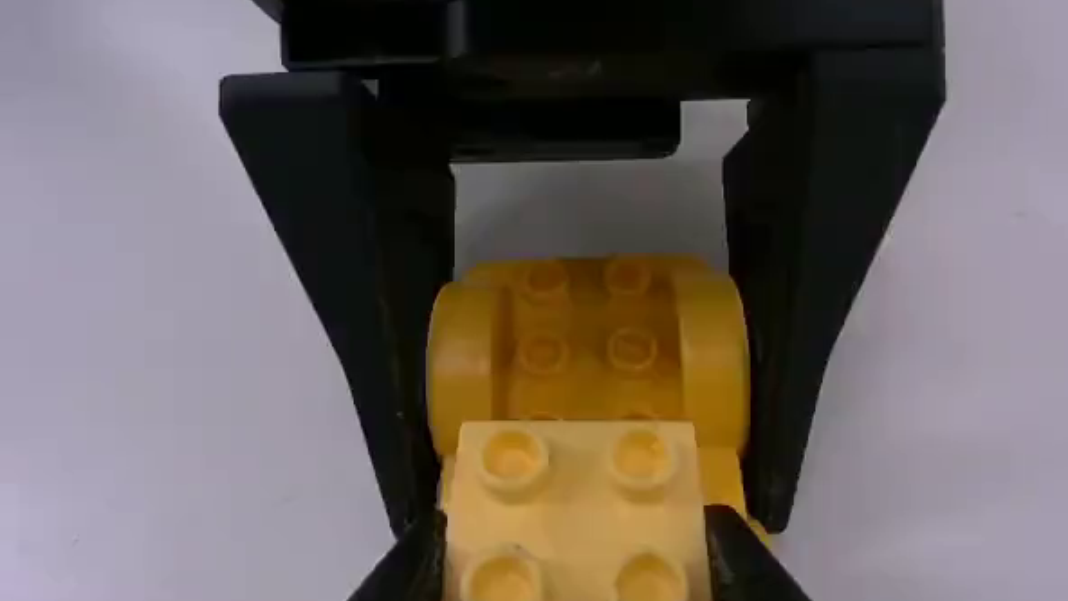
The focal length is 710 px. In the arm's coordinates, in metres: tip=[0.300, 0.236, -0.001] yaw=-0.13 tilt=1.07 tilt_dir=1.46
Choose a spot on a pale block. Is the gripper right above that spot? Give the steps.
Pale block: pixel (574, 542)
Going straight down, the gripper lands at: (584, 549)
Gap right in the picture ≈ -0.001 m
Gap up in the picture ≈ -0.003 m
Picture right, in the arm's axes = (cos(yaw), sin(yaw)) = (cos(-0.13), sin(-0.13)) = (0.992, -0.130)
Picture up, in the arm's axes = (-sin(yaw), cos(yaw)) = (0.130, 0.992)
Move = gap right * picture right + gap up * picture up = -0.001 * (0.992, -0.130) + (-0.003) * (0.130, 0.992) = (-0.001, -0.003) m
Target = tip + move = (0.300, 0.236) + (-0.001, -0.003) = (0.299, 0.233) m
Distance to move = sqrt((-0.001)^2 + (-0.003)^2) = 0.003 m
Lined up (within 0.02 m)? 0.003 < 0.02, so yes
